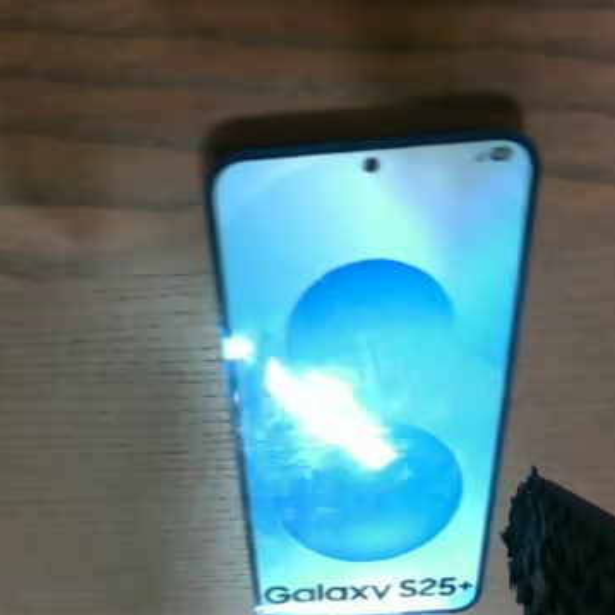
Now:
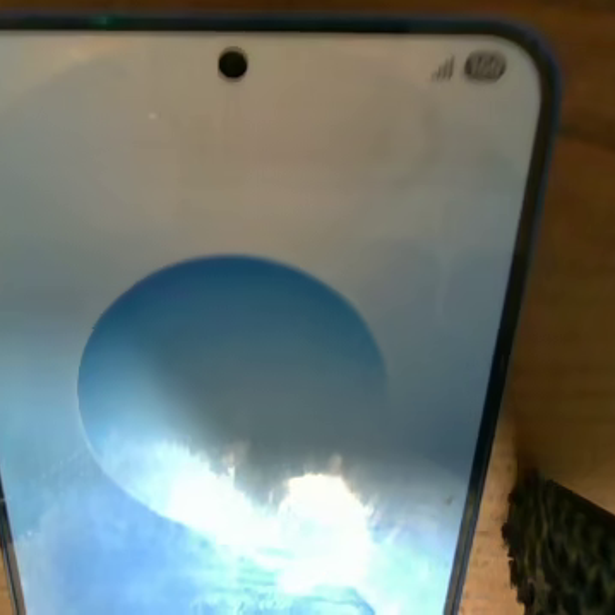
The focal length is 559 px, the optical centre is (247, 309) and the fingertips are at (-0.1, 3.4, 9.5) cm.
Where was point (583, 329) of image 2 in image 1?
[565, 279]
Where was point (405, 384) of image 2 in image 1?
[462, 310]
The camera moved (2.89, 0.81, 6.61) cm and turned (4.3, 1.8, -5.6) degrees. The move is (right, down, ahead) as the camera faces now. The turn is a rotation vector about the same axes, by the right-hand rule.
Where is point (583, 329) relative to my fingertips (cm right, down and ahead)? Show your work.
In image 1: (565, 279)
Lens distortion: too large to triangulate
Estimated depth ≈ 8.3 cm
Right of the camera = (x − centre x) × depth ÷ focal length = (583 − 247) × 8.3 ÷ 559 = 5.0 cm
Down from the camera = (y − centre y) × depth ÷ focal length = (329 − 309) × 8.3 ÷ 559 = 0.3 cm
Offset = (right, down, depth) − fingertips = (5.0, 0.3, 8.3) − (-0.1, 3.4, 9.5) = (5.1, -3.1, -1.2) cm
Would closing now pinch that exact spot? no
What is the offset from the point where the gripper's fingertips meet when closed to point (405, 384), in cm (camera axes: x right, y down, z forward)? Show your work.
In image 1: (462, 310)
Lens distortion: small, but there's too little parallax to triangulate reliably
Estimated depth ≈ 8.1 cm
Right of the camera = (x − centre x) × depth ÷ focal length = (405 − 247) × 8.1 ÷ 559 = 2.3 cm
Down from the camera = (y − centre y) × depth ÷ focal length = (384 − 309) × 8.1 ÷ 559 = 1.1 cm
Offset = (right, down, depth) − fingertips = (2.3, 1.1, 8.1) − (-0.1, 3.4, 9.5) = (2.4, -2.3, -1.4) cm
Would closing now pinch that exact spot? no
